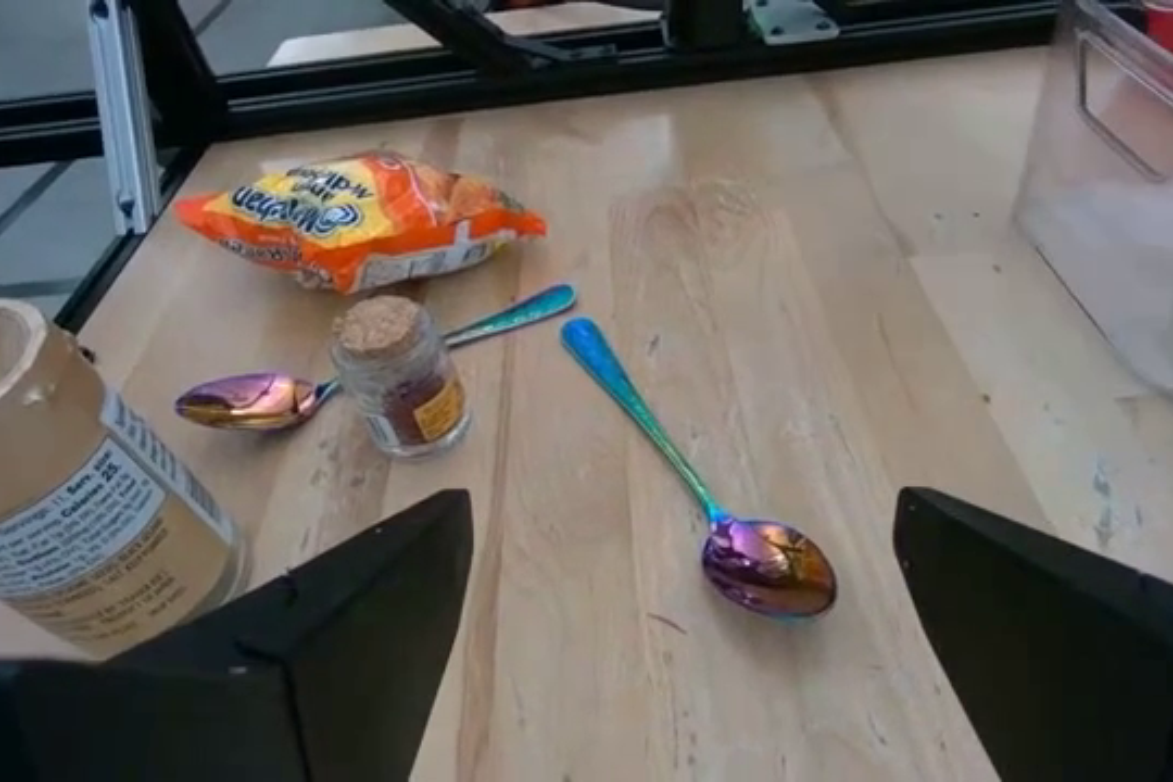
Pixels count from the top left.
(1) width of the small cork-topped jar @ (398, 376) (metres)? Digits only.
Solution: 0.038
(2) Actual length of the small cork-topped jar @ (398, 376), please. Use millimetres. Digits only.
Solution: 62
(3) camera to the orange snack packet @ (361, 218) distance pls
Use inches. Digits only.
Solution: 12.0
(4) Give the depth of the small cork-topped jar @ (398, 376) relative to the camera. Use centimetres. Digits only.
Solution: 25.0
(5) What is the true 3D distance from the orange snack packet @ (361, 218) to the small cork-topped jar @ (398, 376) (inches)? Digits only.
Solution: 3.7
